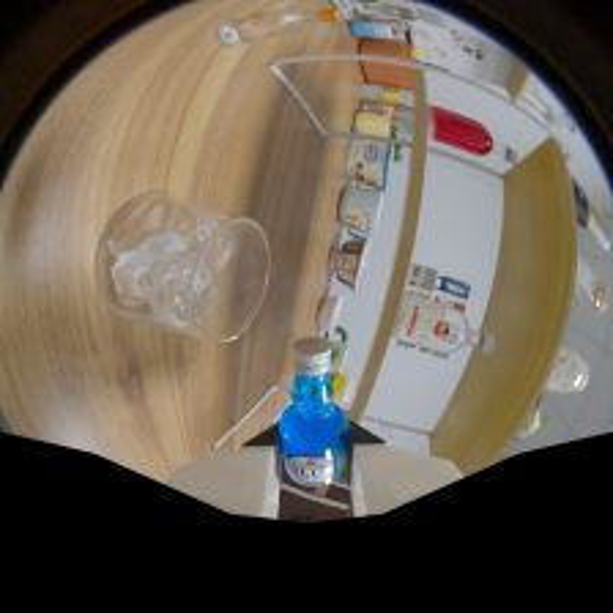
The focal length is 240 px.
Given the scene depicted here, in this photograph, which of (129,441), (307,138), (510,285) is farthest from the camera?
(307,138)

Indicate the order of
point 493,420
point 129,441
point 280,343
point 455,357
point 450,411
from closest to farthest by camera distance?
point 129,441 < point 493,420 < point 450,411 < point 280,343 < point 455,357

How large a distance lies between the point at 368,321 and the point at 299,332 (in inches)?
63.44

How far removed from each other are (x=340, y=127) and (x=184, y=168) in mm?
416

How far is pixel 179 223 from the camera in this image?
0.303 feet

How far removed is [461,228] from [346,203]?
1.656 m

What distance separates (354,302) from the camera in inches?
80.46

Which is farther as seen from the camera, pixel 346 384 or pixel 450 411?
pixel 346 384

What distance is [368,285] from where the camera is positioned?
6.483 ft

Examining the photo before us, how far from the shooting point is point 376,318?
200.2 cm

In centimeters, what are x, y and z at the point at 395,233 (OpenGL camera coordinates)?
(73.1, 61.2, -181.1)

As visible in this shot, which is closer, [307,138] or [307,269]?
[307,138]

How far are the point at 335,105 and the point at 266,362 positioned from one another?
50.0cm

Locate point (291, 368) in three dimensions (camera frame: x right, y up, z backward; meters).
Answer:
(-0.034, -0.135, -0.527)

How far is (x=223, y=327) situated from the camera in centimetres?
12.6

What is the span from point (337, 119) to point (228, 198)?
359 mm

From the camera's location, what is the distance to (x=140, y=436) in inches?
5.70

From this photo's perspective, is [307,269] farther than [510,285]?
Yes

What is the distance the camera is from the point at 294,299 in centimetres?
42.6

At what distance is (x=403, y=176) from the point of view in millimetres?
1672

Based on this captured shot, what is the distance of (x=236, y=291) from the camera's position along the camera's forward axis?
143 mm

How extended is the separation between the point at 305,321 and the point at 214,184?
1.295ft

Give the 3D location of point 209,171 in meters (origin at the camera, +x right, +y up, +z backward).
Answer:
(-0.077, 0.109, -0.156)
